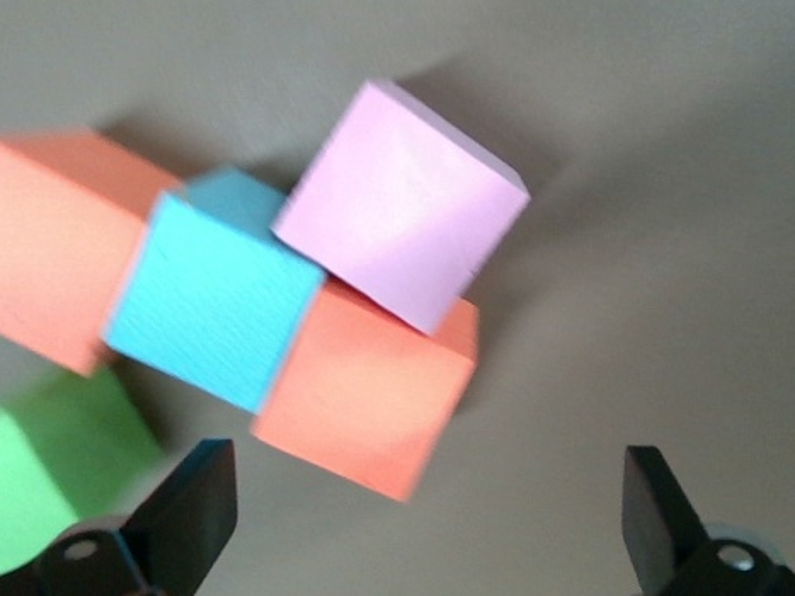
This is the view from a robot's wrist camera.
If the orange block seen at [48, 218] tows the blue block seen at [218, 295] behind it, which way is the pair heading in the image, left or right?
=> left
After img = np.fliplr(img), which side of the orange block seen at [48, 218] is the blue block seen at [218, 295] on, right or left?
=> left
